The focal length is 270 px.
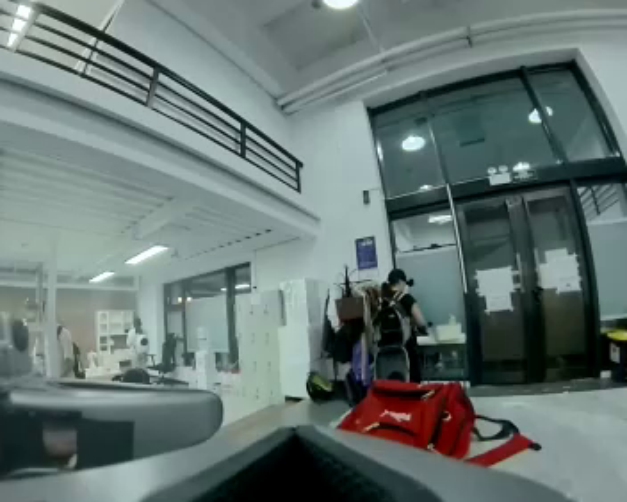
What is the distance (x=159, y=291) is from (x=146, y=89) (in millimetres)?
4428

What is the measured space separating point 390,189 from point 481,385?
10.042 ft

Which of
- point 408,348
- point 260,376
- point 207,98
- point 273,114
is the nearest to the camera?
point 408,348

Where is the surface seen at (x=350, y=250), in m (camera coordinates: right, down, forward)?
(0.519, -0.018, 3.813)

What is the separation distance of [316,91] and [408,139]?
67.67 inches

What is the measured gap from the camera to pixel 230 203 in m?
2.77

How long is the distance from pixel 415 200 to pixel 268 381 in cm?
338.2

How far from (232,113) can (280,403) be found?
383.2 cm

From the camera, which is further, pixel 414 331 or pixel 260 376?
pixel 260 376

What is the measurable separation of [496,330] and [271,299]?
310.2 centimetres

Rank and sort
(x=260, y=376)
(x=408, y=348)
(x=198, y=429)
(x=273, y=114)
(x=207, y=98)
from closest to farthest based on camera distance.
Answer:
1. (x=198, y=429)
2. (x=408, y=348)
3. (x=207, y=98)
4. (x=260, y=376)
5. (x=273, y=114)

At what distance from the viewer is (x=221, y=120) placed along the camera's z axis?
301.9 centimetres

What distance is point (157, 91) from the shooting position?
237.0 centimetres

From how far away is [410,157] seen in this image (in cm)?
403.4

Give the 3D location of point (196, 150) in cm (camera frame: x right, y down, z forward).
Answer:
(-101.2, -91.5, 222.4)

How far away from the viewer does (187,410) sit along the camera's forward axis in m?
0.10

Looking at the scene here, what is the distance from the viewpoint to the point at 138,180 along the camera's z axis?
2.04 metres

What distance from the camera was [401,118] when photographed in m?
4.23

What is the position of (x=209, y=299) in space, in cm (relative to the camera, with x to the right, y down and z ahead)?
(-207.3, 94.3, 502.0)

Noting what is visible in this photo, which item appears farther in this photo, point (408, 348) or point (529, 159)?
point (529, 159)

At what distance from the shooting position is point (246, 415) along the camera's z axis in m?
2.79

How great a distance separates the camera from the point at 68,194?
92.99 inches

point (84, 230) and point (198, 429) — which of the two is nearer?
point (198, 429)
